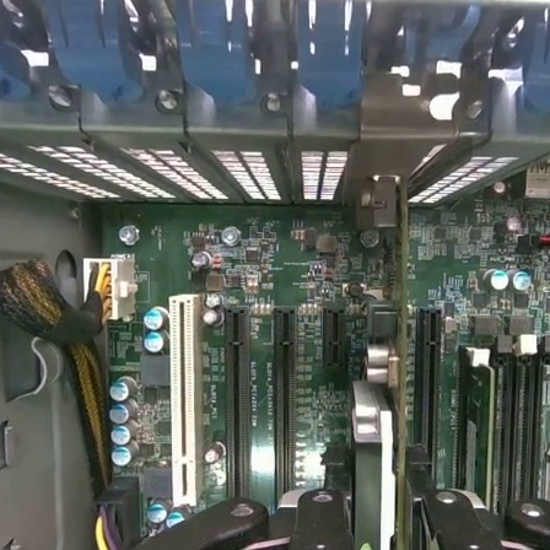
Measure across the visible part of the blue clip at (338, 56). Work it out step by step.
Physical size ≈ 1.1 cm
Edge pixels: (297, 56), (361, 56)
Size in pixels = 361 − 297 = 64 px
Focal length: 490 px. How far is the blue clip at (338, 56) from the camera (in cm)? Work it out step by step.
Distance from the camera = focal length × physical size ÷ size in pixels = 490 × 1.1 ÷ 64 = 8.4 cm
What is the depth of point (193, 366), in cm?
19.5
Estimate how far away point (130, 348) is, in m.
0.203
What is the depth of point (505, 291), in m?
0.214
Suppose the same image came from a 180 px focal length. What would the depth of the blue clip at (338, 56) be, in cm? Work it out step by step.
Distance from the camera = focal length × physical size ÷ size in pixels = 180 × 1.1 ÷ 64 = 3.1 cm
